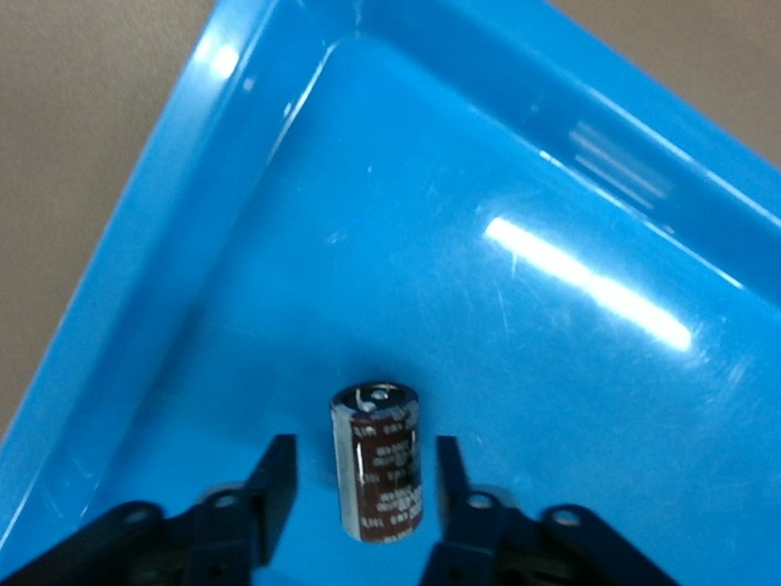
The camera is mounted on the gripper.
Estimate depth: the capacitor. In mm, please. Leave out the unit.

152

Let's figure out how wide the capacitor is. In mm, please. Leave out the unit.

27

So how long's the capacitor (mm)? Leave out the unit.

53

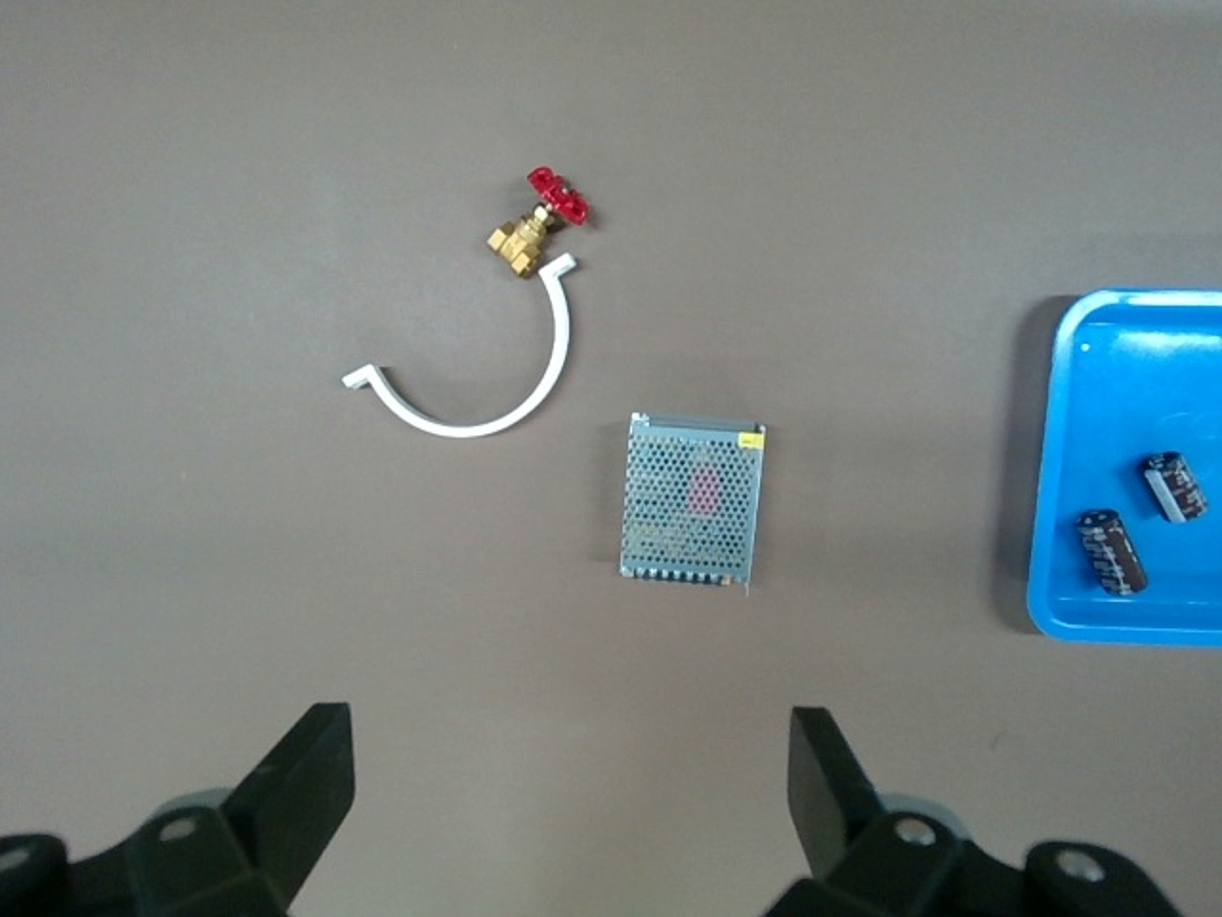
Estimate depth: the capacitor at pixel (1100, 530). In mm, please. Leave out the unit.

549

